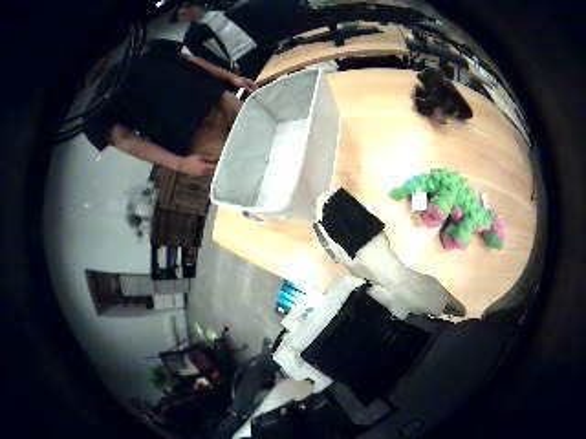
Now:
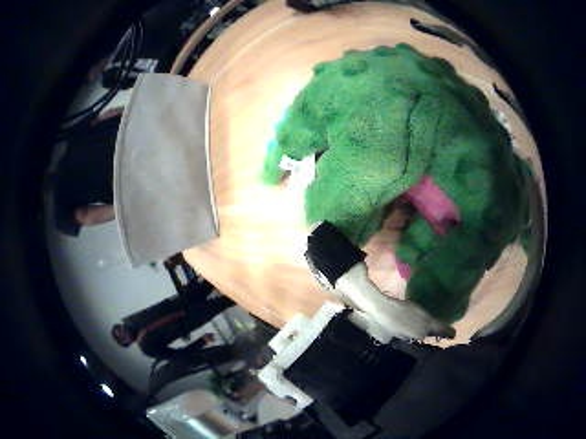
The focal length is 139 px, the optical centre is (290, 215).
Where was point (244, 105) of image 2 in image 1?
[380, 150]
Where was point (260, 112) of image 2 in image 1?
[392, 161]
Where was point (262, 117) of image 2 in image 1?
[393, 164]
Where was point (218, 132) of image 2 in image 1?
[351, 153]
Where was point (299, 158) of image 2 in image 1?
[421, 192]
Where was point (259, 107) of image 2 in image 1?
[391, 157]
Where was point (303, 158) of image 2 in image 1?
[422, 192]
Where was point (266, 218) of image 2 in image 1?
[383, 214]
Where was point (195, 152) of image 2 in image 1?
[332, 155]
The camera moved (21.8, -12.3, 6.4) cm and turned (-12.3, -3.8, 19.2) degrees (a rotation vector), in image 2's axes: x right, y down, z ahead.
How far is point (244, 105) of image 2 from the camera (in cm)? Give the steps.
Same point in image 1: (380, 150)
Lens distortion: too large to triangulate
Depth ≈ 14.8 cm
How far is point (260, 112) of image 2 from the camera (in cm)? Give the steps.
Same point in image 1: (392, 161)
Lens distortion: too large to triangulate
Depth ≈ 13.6 cm
